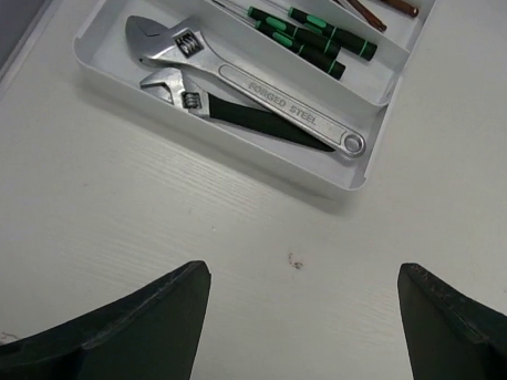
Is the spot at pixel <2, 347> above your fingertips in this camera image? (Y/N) N
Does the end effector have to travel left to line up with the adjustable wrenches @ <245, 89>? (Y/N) Y
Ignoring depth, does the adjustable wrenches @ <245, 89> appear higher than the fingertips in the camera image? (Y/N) Y
